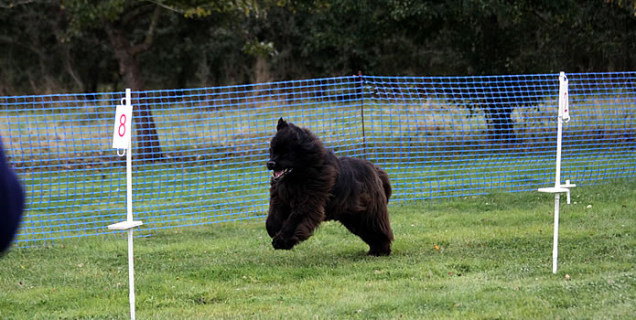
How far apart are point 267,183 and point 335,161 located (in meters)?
9.01

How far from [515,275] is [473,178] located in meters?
11.9

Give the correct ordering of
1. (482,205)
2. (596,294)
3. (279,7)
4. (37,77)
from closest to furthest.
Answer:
(596,294) → (482,205) → (279,7) → (37,77)

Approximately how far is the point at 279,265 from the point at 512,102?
41.6ft

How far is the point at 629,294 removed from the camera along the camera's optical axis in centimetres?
1016

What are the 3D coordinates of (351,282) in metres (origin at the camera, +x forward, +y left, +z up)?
(12.24, -0.30, -1.09)

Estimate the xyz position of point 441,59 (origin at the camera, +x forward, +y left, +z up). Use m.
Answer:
(34.97, -3.16, 2.56)

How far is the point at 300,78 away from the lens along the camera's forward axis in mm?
61750

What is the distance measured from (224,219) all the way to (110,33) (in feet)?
47.6

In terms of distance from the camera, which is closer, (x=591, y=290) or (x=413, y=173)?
(x=591, y=290)

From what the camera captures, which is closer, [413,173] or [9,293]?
[9,293]

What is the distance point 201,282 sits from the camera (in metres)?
12.7

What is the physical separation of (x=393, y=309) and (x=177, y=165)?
1862 centimetres

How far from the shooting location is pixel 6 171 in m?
3.35

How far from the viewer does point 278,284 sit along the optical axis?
12.4m

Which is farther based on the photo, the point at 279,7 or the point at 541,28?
the point at 279,7

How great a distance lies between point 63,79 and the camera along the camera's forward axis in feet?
228

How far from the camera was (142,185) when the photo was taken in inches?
997

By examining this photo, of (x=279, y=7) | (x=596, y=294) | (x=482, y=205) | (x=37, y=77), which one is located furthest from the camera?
(x=37, y=77)

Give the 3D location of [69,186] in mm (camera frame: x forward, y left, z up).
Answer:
(25750, 4692, -492)

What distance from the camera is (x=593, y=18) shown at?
31.7 metres

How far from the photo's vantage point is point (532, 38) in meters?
33.9

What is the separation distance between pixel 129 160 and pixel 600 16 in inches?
922
